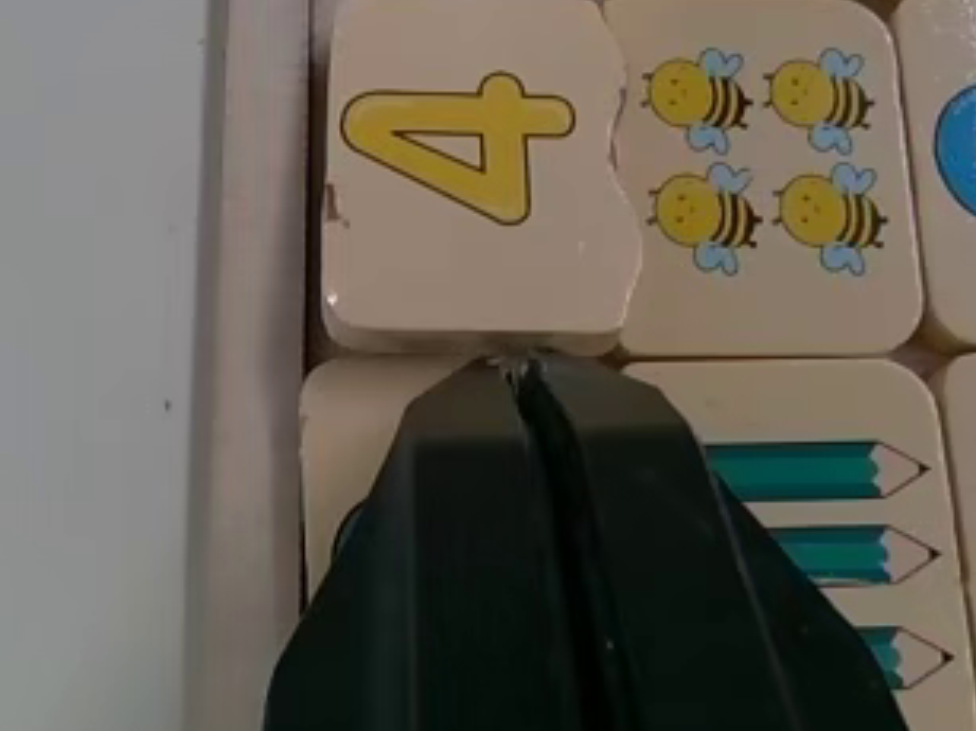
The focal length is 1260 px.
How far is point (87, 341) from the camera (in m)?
0.114
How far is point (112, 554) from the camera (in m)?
0.108
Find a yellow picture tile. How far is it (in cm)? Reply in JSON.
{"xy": [764, 170], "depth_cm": 11.6}
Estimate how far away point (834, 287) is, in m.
0.112
